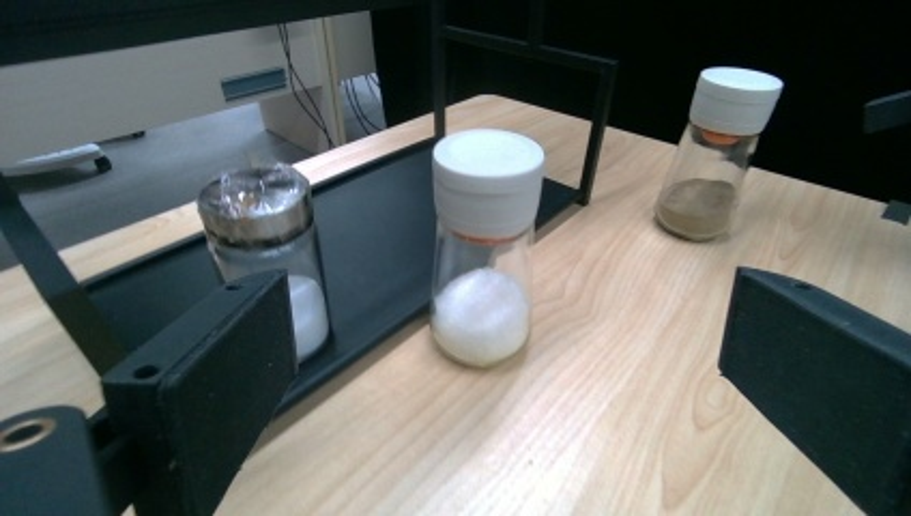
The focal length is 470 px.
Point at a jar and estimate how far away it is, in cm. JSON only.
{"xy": [488, 160], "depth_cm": 22.4}
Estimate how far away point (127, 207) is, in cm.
167.5
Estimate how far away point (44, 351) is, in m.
0.300
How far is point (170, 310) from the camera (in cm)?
31.4
